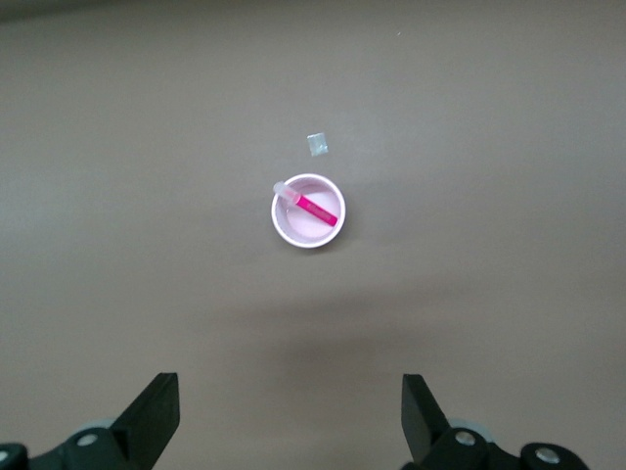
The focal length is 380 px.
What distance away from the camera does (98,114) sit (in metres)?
0.551

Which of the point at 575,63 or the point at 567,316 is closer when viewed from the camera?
the point at 575,63

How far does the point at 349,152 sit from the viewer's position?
0.537 m

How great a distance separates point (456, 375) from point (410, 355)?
7.4 cm

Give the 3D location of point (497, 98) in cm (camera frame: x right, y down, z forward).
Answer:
(25.0, -19.4, 51.9)

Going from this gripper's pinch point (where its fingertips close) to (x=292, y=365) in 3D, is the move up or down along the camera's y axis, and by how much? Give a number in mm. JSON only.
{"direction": "down", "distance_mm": 129}

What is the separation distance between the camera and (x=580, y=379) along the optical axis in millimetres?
549

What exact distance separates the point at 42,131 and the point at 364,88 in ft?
1.564

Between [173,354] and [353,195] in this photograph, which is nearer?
[353,195]

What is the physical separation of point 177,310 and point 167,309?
15mm

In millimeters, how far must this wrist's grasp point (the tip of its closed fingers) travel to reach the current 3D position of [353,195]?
403

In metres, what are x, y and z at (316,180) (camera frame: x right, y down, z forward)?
(0.000, -0.073, 0.477)

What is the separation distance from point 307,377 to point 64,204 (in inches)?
17.73

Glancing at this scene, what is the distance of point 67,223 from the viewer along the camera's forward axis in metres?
0.568

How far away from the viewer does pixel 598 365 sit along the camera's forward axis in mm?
546

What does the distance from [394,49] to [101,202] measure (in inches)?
18.84

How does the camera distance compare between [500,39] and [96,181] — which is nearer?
[500,39]

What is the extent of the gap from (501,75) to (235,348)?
54.5cm

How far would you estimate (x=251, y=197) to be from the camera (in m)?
0.550

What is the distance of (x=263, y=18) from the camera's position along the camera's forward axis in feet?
1.727

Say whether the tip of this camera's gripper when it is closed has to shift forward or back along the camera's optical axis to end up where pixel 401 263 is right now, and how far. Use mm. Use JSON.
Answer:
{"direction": "forward", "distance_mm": 384}

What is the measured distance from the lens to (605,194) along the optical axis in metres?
0.525

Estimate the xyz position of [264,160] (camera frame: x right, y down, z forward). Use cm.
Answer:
(-7.4, -11.3, 54.4)

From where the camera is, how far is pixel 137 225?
1.849 feet

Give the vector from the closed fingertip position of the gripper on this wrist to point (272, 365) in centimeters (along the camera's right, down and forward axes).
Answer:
(-5.6, 13.0, 41.0)
